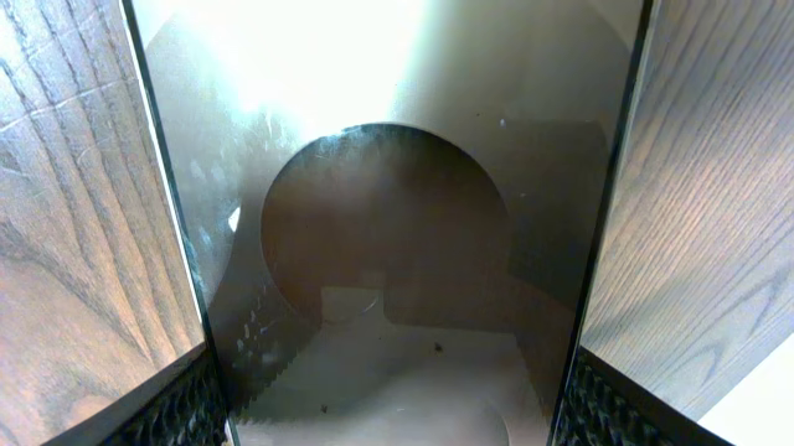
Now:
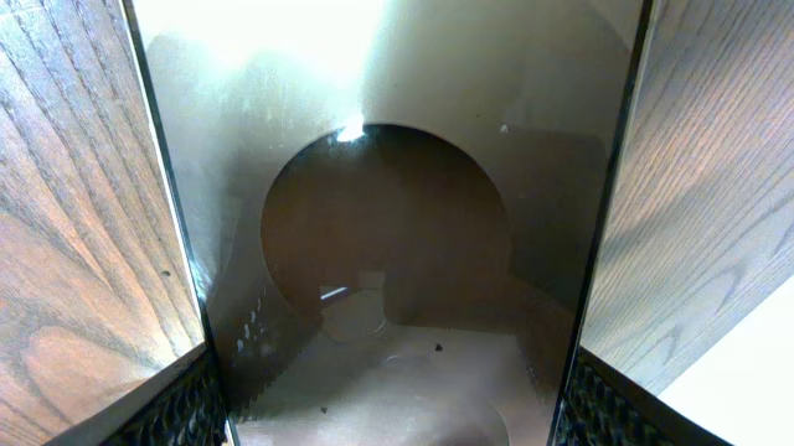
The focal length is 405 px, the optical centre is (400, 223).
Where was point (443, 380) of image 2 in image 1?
moved
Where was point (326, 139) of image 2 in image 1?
moved
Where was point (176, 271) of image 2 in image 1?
hidden
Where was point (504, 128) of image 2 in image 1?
moved
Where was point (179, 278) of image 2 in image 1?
hidden
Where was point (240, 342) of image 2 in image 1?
on the gripper
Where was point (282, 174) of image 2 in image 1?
moved
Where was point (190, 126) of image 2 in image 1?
moved
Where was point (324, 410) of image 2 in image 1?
moved
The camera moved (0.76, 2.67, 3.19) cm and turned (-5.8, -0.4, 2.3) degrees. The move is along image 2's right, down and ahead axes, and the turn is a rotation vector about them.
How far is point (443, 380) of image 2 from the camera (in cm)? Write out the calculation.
Match in image 1: it moved, so can't triangulate
Estimated depth: about 8.9 cm
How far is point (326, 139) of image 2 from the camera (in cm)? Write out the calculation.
Match in image 1: it moved, so can't triangulate
Estimated depth: about 6.9 cm
